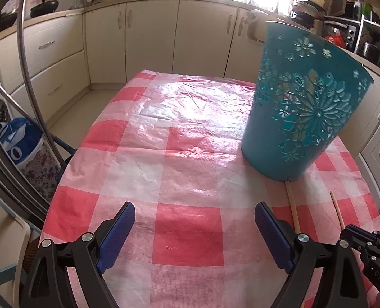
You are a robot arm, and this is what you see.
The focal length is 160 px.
1. What distance separates the spot at (297, 51) from the teal perforated basket at (301, 101)?
Options: 7.5 centimetres | 4.2 centimetres | 13.3 centimetres | 23.8 centimetres
4.2 centimetres
2. Would you say the red-and-white checked table at (190, 173) or the spot at (191, 67) is farther from the camera?
Options: the red-and-white checked table at (190, 173) | the spot at (191, 67)
the spot at (191, 67)
3. The red-and-white checked table at (190, 173) to the spot at (94, 76), how far?
Options: 142.5 centimetres | 287.6 centimetres
142.5 centimetres
4. Which one is closer up, the teal perforated basket at (301, 101) or the spot at (94, 76)?
Options: the teal perforated basket at (301, 101) | the spot at (94, 76)
the teal perforated basket at (301, 101)
5. distance camera the spot at (162, 153)
Options: 18.0 centimetres | 33.0 centimetres
18.0 centimetres
6. For my depth test, please say which of the spot at (111, 194) and the spot at (297, 51) is the farther object.
Options: the spot at (297, 51) | the spot at (111, 194)
the spot at (111, 194)
7. dist the spot at (191, 67) to the spot at (162, 153)?
Options: 105.7 centimetres | 181.1 centimetres
105.7 centimetres
